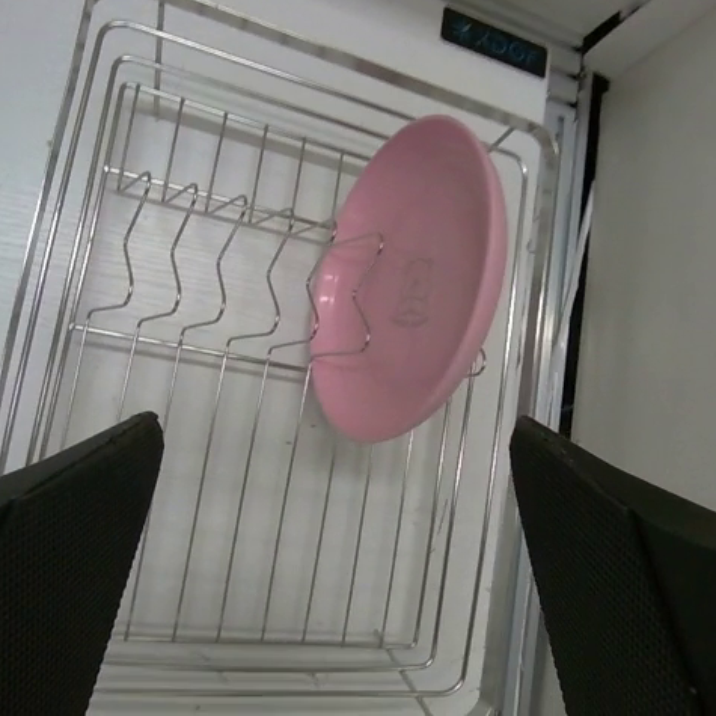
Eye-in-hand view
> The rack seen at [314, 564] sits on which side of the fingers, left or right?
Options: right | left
left
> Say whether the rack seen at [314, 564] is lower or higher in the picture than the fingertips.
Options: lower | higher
lower
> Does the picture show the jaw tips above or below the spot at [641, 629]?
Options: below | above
above
